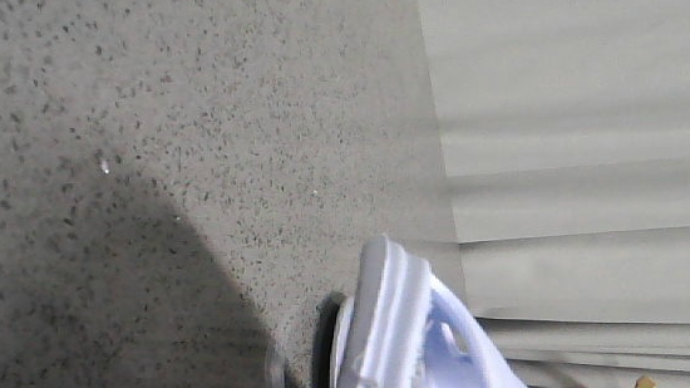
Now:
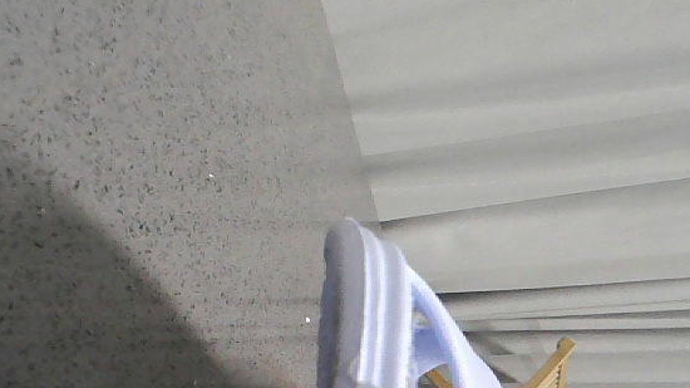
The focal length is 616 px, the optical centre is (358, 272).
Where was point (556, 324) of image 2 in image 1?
[636, 362]
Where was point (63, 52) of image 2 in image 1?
[203, 70]
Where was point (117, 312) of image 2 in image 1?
[230, 318]
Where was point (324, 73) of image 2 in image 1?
[419, 94]
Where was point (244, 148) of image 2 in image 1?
[345, 166]
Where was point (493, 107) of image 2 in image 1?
[587, 134]
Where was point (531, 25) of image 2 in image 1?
[634, 54]
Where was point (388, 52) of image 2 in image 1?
[483, 75]
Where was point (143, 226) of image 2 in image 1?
[257, 238]
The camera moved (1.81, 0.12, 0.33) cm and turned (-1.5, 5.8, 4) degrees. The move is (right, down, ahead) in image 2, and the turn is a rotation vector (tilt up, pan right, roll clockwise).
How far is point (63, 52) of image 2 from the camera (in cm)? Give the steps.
In image 1: (203, 70)
Lens distortion: small
Without the rotation = (203, 70) rotated by (1.5, -5.8, -4) degrees = (118, 59)
Parallax in x = 118 − 63 = 55 px
Pixels from centre = 118 − 358 = -240 px
Depth = (focal length × move right − pixels from centre × move ahead) ÷ parallax = (616 × 1.81 − (-240) × 0.33) ÷ 55 = (1114.96 − (-79.2)) ÷ 55 = 1194.16 ÷ 55 = 21.7 cm
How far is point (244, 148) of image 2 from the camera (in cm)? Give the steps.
In image 1: (345, 166)
Lens distortion: small
Without the rotation = (345, 166) rotated by (1.5, -5.8, -4) degrees = (274, 152)
Parallax in x = 274 − 244 = 30 px
Pixels from centre = 274 − 358 = -84 px
Depth = (focal length × move right − pixels from centre × move ahead) ÷ parallax = (616 × 1.81 − (-84) × 0.33) ÷ 30 = (1114.96 − (-27.72)) ÷ 30 = 1142.68 ÷ 30 = 38.1 cm
